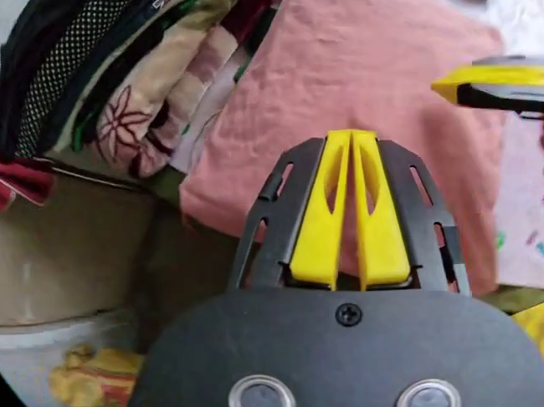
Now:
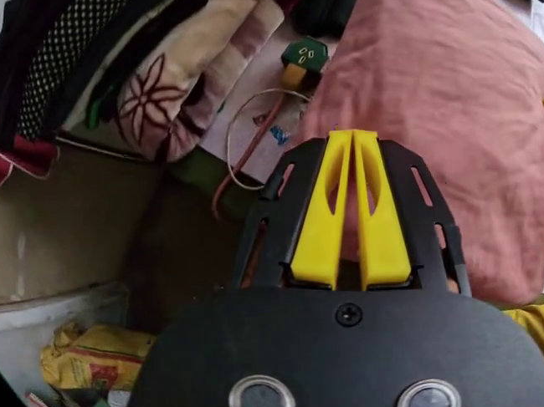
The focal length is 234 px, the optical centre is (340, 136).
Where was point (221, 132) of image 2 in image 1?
[187, 150]
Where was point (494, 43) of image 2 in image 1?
[394, 32]
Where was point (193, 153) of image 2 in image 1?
[164, 170]
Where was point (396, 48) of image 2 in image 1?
[286, 54]
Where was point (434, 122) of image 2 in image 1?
[313, 111]
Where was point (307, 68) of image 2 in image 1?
hidden
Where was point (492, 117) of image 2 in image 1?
[382, 100]
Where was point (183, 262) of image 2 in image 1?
[180, 287]
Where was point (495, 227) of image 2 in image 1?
hidden
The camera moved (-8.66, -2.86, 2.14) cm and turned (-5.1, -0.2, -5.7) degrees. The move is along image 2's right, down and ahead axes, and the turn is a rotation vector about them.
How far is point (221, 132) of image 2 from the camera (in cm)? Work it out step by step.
Same point in image 1: (187, 150)
Lens distortion: too large to triangulate
Depth ~ 36.3 cm
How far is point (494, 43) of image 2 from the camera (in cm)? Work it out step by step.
Same point in image 1: (394, 32)
Lens distortion: too large to triangulate
Depth ~ 19.8 cm
